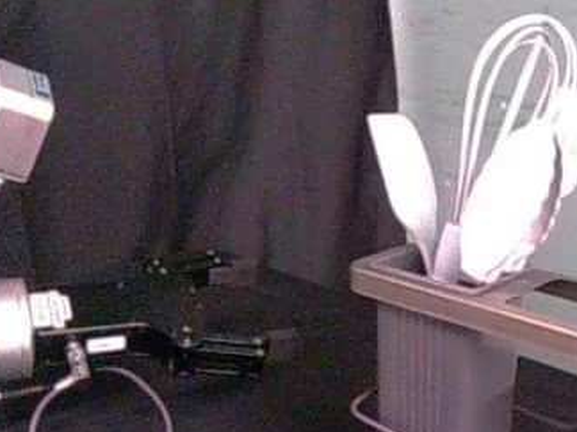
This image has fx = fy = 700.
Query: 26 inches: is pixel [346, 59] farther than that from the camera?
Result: yes
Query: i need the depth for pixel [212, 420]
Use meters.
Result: Roughly 0.508 meters from the viewpoint.
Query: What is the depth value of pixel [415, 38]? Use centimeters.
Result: It's about 99.9 centimeters away.
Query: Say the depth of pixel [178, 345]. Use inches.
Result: Close to 16.1 inches.
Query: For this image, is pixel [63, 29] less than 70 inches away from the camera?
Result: yes
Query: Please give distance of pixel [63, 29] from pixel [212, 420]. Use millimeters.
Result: The distance is about 505 millimeters.
